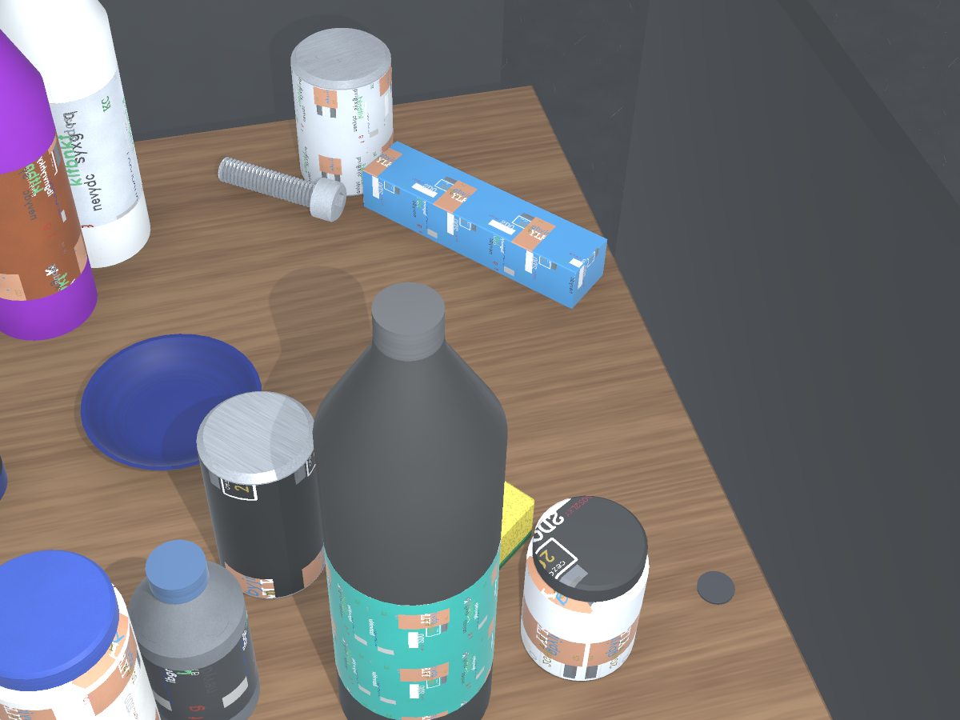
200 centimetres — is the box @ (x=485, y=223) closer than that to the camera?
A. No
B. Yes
B.

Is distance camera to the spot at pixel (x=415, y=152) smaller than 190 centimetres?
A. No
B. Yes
B.

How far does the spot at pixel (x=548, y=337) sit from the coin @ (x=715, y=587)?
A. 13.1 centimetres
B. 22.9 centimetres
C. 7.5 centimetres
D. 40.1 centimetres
B.

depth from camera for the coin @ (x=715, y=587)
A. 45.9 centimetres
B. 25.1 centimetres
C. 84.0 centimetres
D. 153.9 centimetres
C.

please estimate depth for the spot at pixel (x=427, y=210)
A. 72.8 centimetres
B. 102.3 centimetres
B.

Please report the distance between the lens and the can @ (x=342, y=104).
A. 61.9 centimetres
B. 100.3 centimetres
B.

